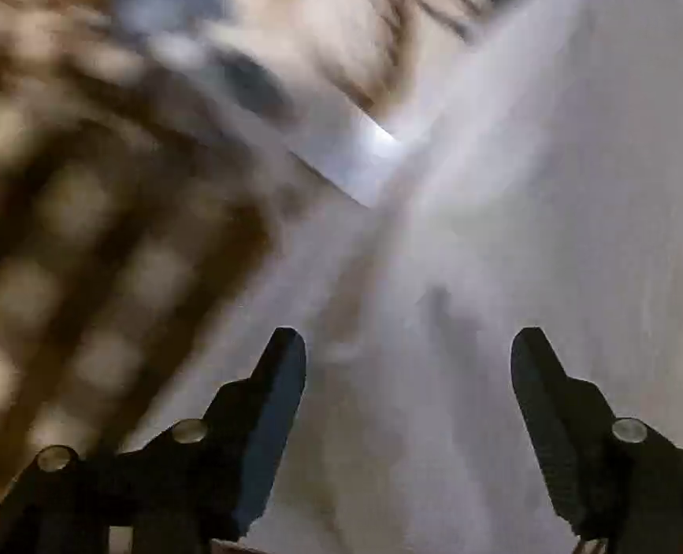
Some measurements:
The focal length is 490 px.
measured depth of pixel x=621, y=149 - 9.2 in.
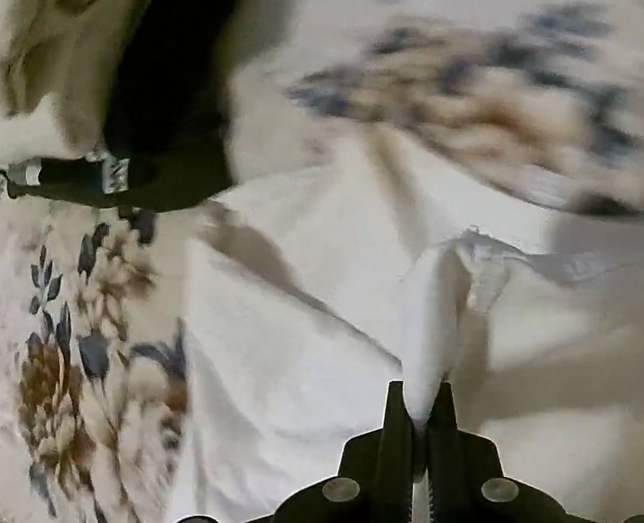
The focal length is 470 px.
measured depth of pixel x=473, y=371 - 7.8 in.
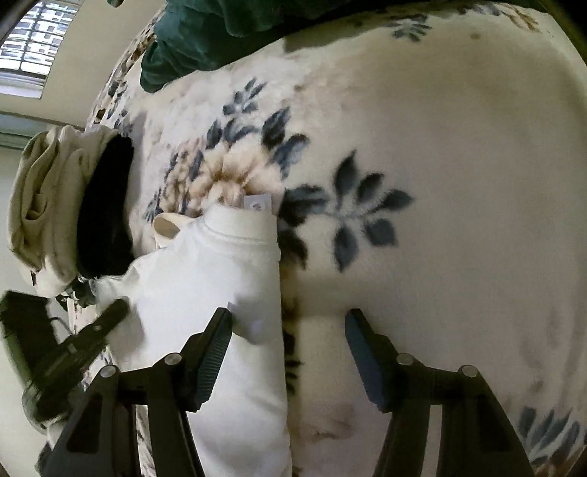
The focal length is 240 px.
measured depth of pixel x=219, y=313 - 4.3 in.
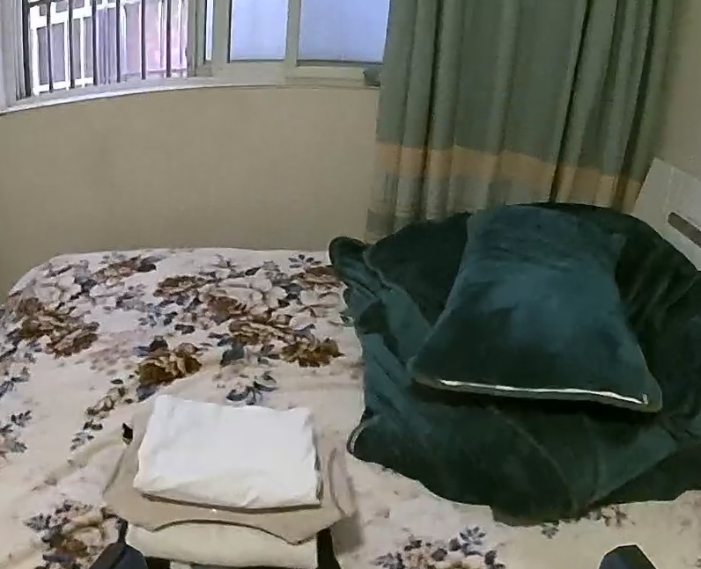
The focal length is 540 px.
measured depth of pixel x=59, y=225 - 71.0 in.
